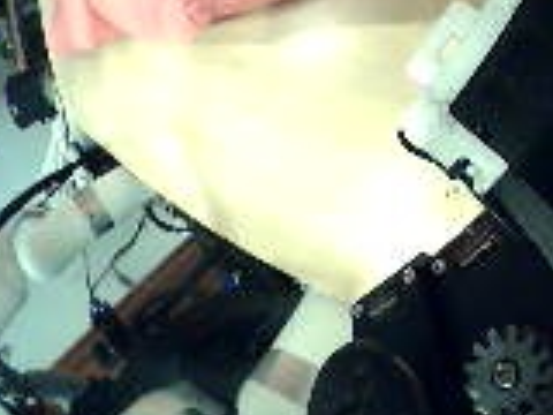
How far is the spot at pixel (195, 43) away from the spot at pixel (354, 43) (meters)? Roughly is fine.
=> 0.13
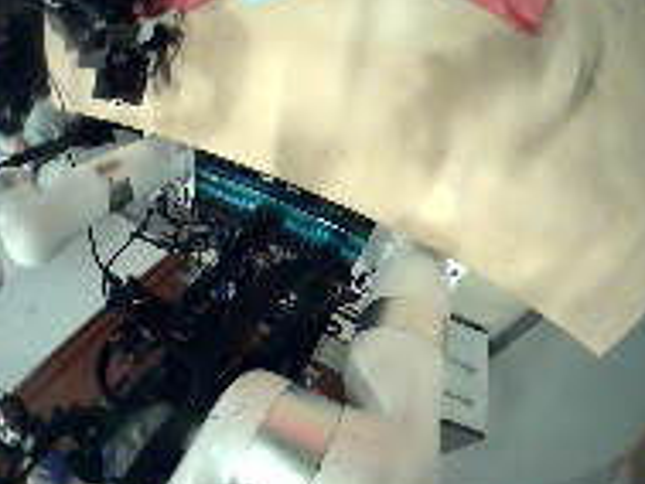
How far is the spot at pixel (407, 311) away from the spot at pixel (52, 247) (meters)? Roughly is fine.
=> 0.43
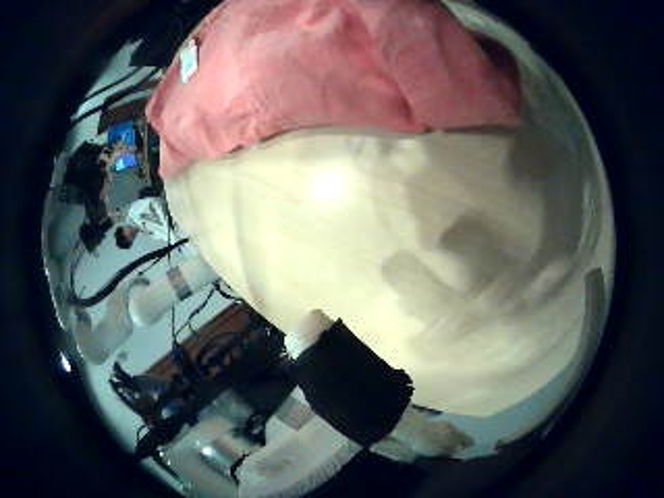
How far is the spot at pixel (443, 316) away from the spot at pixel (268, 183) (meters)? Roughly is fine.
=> 0.17
